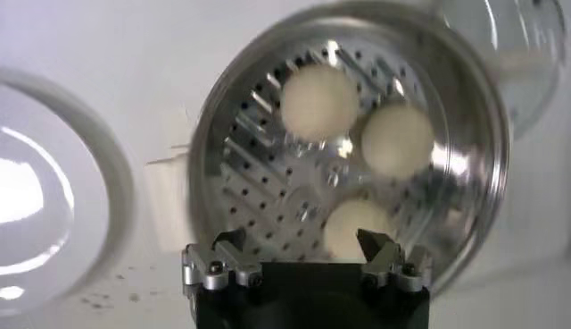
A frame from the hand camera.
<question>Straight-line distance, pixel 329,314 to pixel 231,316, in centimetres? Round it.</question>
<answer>4</answer>
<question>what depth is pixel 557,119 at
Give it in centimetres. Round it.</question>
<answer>54</answer>
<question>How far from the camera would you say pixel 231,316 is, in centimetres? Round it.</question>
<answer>12</answer>
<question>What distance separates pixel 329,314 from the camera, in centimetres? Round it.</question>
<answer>13</answer>
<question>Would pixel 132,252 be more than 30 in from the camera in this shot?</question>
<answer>no</answer>
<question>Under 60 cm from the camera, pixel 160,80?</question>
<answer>yes</answer>
